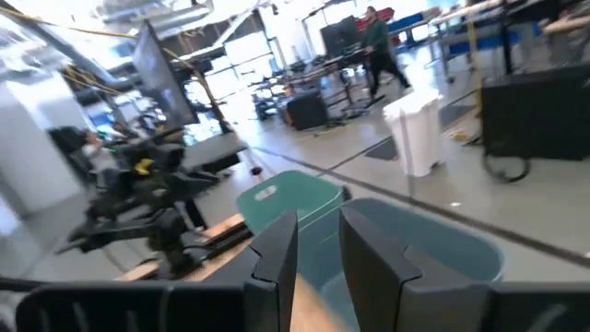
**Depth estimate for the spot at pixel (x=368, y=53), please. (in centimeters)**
About 413.6 cm from the camera.

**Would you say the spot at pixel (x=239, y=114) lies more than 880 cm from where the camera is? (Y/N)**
N

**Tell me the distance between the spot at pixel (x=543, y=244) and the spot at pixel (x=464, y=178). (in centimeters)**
Straight line: 80.5 cm.

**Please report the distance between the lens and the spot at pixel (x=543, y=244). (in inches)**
Somewhere near 56.2 in.

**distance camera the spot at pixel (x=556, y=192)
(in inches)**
Approximately 67.6 in.

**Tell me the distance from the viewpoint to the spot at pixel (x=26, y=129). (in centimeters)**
The spot at pixel (x=26, y=129) sits about 487.0 cm away.

